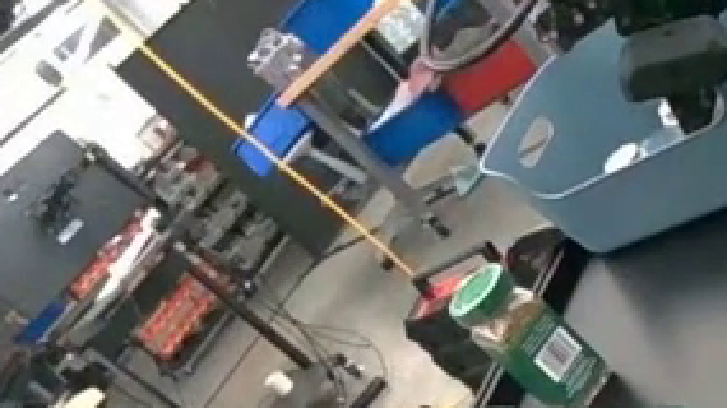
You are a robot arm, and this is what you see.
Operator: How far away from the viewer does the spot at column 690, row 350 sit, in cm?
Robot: Roughly 47.4 cm.
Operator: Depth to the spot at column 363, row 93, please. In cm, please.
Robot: Roughly 434.3 cm.
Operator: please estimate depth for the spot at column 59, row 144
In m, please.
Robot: Roughly 3.550 m.
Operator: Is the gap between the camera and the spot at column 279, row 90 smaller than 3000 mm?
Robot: No.
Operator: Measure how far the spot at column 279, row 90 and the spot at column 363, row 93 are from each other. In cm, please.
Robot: Roughly 56.3 cm.
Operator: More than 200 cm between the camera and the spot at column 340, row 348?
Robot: Yes.
